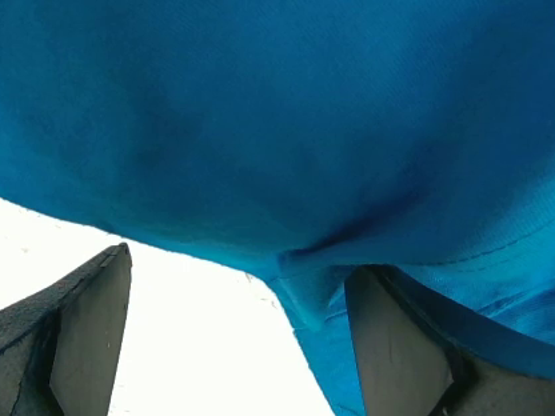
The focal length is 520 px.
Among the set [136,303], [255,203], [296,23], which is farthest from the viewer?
[136,303]

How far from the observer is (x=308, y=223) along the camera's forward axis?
0.436 ft

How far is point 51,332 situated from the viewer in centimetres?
8.6

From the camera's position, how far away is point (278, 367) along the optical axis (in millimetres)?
219

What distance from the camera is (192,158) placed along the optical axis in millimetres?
124

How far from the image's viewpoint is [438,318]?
92 millimetres

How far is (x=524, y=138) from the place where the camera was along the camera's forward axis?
106 mm

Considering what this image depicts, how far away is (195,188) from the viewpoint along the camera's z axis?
0.129 m

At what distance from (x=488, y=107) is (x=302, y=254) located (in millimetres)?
58

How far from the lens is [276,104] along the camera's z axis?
11.4 centimetres

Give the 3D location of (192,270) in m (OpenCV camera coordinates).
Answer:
(-0.029, 0.021, 0.176)

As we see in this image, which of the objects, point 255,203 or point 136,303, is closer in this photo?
point 255,203

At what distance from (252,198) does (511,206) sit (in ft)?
0.189

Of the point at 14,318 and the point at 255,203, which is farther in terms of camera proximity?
the point at 255,203

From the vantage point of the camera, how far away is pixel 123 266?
0.442ft

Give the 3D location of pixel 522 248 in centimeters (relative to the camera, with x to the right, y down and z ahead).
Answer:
(5.4, 0.9, 12.1)

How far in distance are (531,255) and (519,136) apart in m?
0.032

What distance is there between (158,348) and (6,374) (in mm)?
159

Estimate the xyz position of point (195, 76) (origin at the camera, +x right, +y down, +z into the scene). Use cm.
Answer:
(-1.8, -2.8, 11.1)

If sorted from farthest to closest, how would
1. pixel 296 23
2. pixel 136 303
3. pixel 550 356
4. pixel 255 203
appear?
pixel 136 303
pixel 255 203
pixel 296 23
pixel 550 356

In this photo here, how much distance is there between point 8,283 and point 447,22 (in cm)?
18.3

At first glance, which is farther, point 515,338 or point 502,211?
point 502,211
